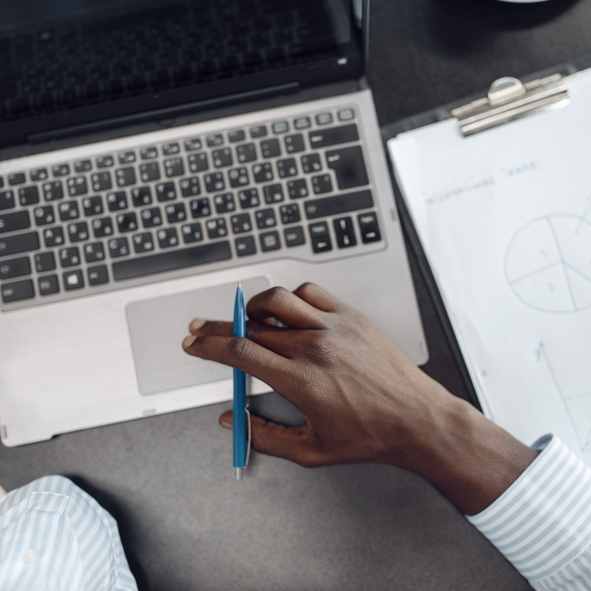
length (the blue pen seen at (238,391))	14 cm
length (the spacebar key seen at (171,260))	9 cm
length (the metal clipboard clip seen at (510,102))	8 cm
